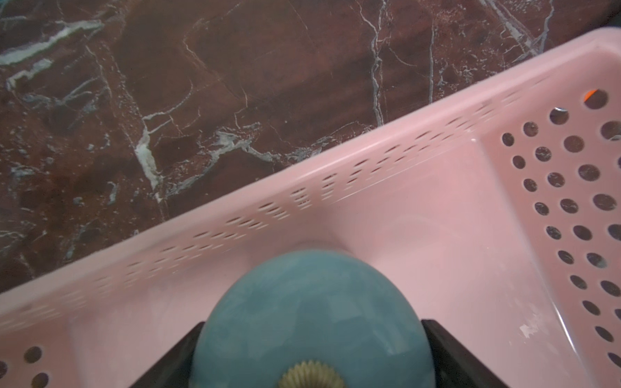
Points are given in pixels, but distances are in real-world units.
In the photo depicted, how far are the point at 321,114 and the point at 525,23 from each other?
17.6 cm

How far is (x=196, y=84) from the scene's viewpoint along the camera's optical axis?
183 mm

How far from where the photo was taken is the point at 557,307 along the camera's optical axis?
15.1 cm

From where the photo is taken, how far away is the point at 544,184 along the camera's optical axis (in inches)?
5.27

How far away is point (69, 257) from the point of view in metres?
0.168

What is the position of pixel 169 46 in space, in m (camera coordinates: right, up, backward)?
(-0.110, 0.108, -0.188)

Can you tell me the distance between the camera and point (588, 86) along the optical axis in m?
0.101

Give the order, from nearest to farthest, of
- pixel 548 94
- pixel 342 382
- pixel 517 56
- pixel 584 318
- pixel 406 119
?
pixel 342 382, pixel 406 119, pixel 548 94, pixel 584 318, pixel 517 56

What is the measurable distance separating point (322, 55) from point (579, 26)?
204mm

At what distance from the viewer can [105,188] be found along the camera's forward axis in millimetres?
174

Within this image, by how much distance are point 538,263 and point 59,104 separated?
1.199 feet

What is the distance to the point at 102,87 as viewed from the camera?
185 mm

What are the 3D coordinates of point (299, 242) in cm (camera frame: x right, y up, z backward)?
(-0.7, -3.2, -16.1)

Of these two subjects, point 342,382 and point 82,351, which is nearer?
point 342,382

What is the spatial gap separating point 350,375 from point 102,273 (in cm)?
9.6

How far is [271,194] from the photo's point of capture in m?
0.087

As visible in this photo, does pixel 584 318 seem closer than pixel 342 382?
No

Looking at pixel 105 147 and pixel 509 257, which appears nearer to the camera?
pixel 509 257

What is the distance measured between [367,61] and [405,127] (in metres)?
0.118

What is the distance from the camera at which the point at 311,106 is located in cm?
17.7

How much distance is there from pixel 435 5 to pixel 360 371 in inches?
9.38

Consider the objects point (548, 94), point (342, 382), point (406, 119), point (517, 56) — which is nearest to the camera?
point (342, 382)

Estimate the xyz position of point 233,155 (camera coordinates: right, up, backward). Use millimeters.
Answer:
(-56, 27, -174)
